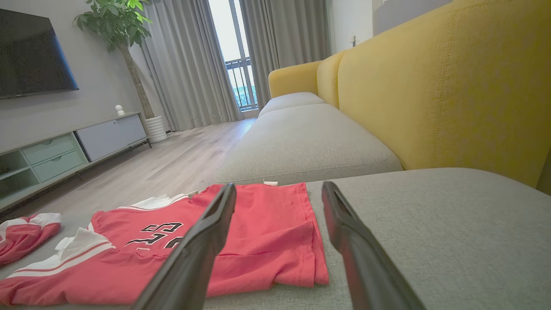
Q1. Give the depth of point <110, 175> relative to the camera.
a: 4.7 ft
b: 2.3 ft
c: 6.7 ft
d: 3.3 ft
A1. c

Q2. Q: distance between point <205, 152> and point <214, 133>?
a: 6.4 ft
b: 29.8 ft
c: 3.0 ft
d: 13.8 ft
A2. c

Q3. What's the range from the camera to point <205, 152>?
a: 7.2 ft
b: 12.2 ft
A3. a

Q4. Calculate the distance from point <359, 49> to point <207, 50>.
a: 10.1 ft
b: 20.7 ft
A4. a

